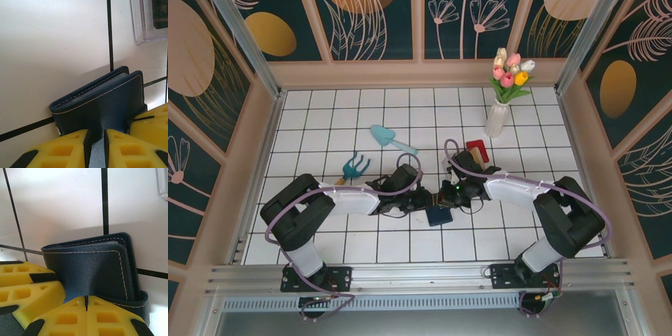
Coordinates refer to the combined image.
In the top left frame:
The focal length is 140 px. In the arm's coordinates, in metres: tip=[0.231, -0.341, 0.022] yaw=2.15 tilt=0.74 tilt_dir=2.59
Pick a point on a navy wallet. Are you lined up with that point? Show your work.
Navy wallet: pixel (102, 101)
Where the gripper would land if lowered straight down: (95, 134)
Offset right in the picture ≈ 0.005 m
Offset up in the picture ≈ 0.023 m
Picture right, in the arm's axes = (cos(yaw), sin(yaw)) = (cos(2.15), sin(2.15)) = (-0.547, 0.837)
Picture up, in the arm's axes = (-sin(yaw), cos(yaw)) = (-0.837, -0.547)
Move = offset right · picture right + offset up · picture up = 0.005 · (-0.547, 0.837) + 0.023 · (-0.837, -0.547) = (-0.022, -0.008) m
New position = tip + move = (0.231, -0.341) + (-0.022, -0.008) = (0.209, -0.349) m
Distance to move = √((-0.022)² + (-0.008)²) = 0.023 m
Lined up (within 0.02 m)? 0.023 ≥ 0.02, so no
